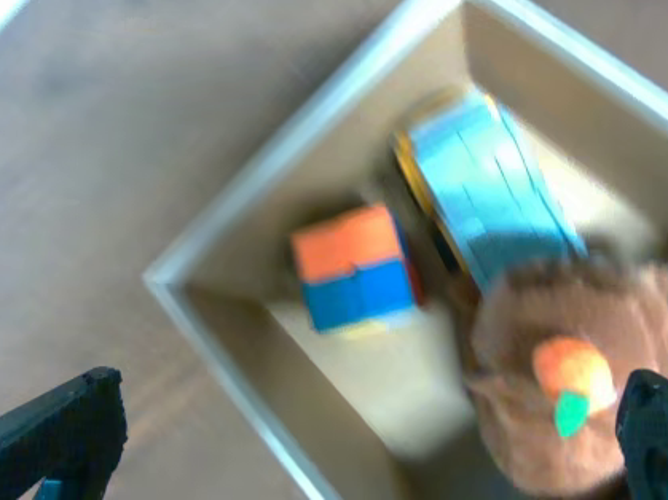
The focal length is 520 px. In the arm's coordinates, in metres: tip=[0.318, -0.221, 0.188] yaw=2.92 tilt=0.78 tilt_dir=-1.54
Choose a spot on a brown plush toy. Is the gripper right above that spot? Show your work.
Brown plush toy: at (574, 325)
Going straight down, the gripper lands at: (445, 380)
Gap right in the image ≈ 0.051 m
Gap up in the image ≈ 0.020 m
Image right, in the arm's axes = (cos(yaw), sin(yaw)) = (cos(2.92), sin(2.92)) = (-0.976, 0.220)
Image up, in the arm's axes = (-sin(yaw), cos(yaw)) = (-0.220, -0.976)
Move = gap right × image right + gap up × image up = 0.051 × (-0.976, 0.220) + 0.020 × (-0.220, -0.976) = (-0.054, -0.008) m
New position = tip + move = (0.318, -0.221) + (-0.054, -0.008) = (0.264, -0.229) m
Length of the move = √((-0.054)² + (-0.008)²) = 0.055 m
Lined up (within 0.02 m)? 0.055 ≥ 0.02, so no
